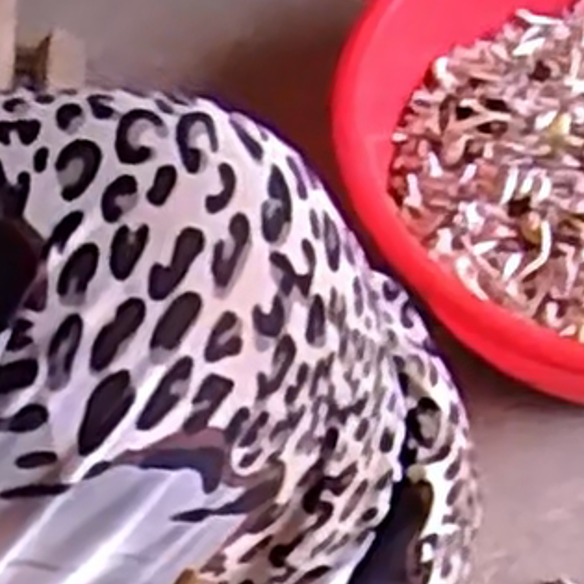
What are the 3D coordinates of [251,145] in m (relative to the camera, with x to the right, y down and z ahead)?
(-0.009, -0.032, 0.297)

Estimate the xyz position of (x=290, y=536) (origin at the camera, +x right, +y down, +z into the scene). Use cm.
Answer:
(-0.1, 5.9, 31.3)

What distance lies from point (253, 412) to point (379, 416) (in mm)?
54

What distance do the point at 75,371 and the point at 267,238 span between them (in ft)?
0.166

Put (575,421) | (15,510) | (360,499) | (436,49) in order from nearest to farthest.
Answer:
1. (15,510)
2. (360,499)
3. (575,421)
4. (436,49)

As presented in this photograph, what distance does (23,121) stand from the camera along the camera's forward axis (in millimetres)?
283

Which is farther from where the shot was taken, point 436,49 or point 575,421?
point 436,49

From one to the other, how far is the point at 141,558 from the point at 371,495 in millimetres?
71

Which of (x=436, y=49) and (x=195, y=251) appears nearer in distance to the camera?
(x=195, y=251)

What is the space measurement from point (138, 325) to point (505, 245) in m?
0.582

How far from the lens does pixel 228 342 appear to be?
0.274 metres

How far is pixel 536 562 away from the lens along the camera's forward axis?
753 mm

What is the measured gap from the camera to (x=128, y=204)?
270mm

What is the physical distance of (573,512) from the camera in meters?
0.778

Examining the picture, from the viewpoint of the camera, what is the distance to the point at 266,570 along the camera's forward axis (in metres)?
0.321

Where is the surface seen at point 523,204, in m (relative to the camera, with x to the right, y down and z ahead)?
(0.144, -0.054, 0.825)

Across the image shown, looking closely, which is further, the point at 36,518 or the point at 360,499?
the point at 360,499

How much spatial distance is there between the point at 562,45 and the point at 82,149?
70.5 centimetres

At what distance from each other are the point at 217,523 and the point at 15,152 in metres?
0.092

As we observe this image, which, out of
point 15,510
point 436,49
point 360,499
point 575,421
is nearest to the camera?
point 15,510

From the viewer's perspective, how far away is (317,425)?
0.300 meters

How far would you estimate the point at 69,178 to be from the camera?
0.896 feet

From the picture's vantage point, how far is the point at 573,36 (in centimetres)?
93.1
